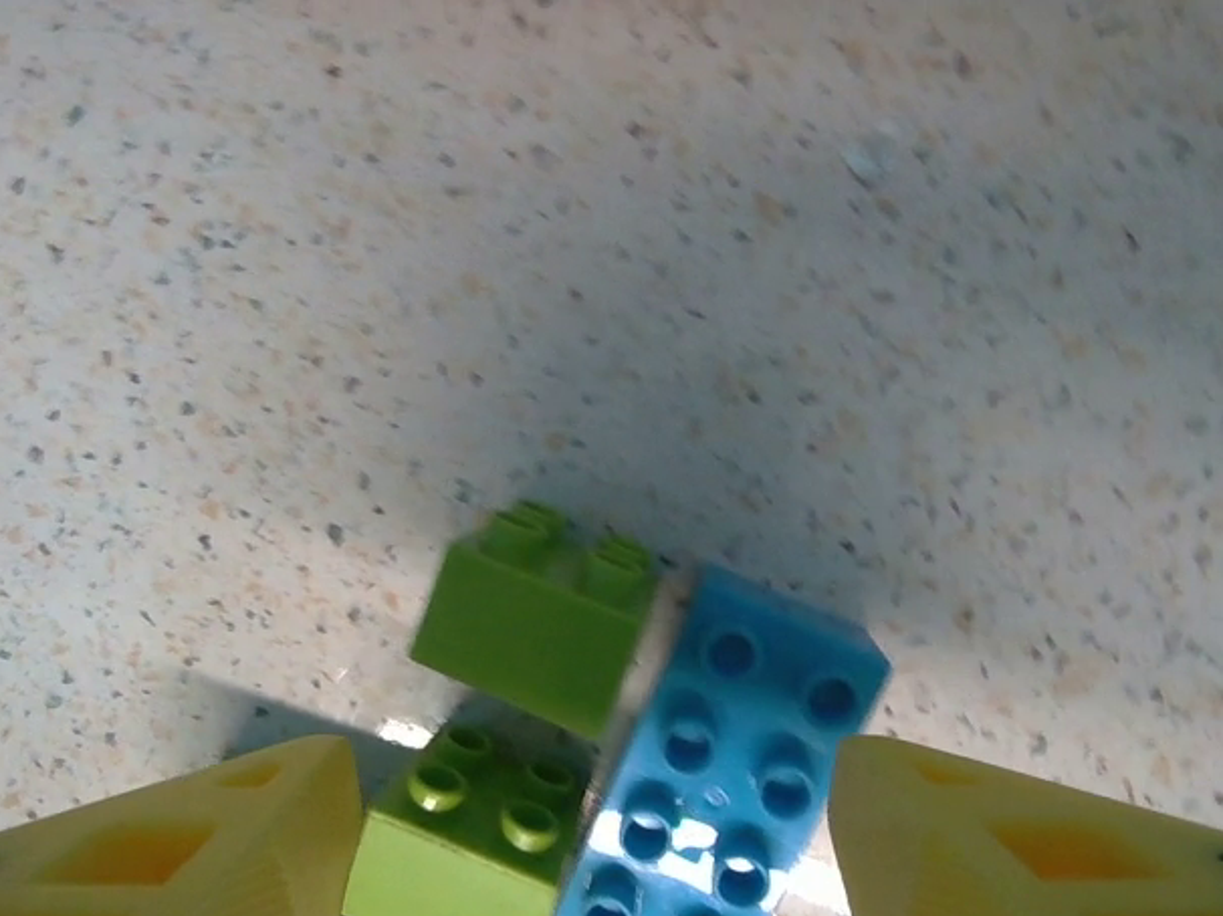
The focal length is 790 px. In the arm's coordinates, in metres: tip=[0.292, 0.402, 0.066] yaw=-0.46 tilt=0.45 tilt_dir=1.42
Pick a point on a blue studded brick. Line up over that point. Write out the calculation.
Blue studded brick: at (729, 777)
Where the gripper would land: (612, 717)
Offset right in the picture ≈ 0.016 m
Offset up in the picture ≈ -0.013 m
Picture right, in the arm's axes = (cos(yaw), sin(yaw)) = (cos(-0.46), sin(-0.46)) = (0.896, -0.444)
Picture up, in the arm's axes = (-sin(yaw), cos(yaw)) = (0.444, 0.896)
Move = offset right × picture right + offset up × picture up = 0.016 × (0.896, -0.444) + (-0.013) × (0.444, 0.896) = (0.009, -0.019) m
New position = tip + move = (0.292, 0.402) + (0.009, -0.019) = (0.301, 0.383) m
Distance to move = √(0.009² + (-0.019)²) = 0.021 m
Lined up before moving (within 0.02 m)? 0.021 ≥ 0.02, so no
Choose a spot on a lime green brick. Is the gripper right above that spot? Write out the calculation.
Lime green brick: at (461, 838)
Where the gripper would land: (612, 717)
Offset right in the picture ≈ -0.025 m
Offset up in the picture ≈ -0.020 m
Picture right, in the arm's axes = (cos(yaw), sin(yaw)) = (cos(-0.46), sin(-0.46)) = (0.896, -0.444)
Picture up, in the arm's axes = (-sin(yaw), cos(yaw)) = (0.444, 0.896)
Move = offset right × picture right + offset up × picture up = -0.025 × (0.896, -0.444) + (-0.020) × (0.444, 0.896) = (-0.031, -0.007) m
New position = tip + move = (0.292, 0.402) + (-0.031, -0.007) = (0.261, 0.395) m
Distance to move = √((-0.031)² + (-0.007)²) = 0.032 m
Lined up (within 0.02 m)? 0.032 ≥ 0.02, so no
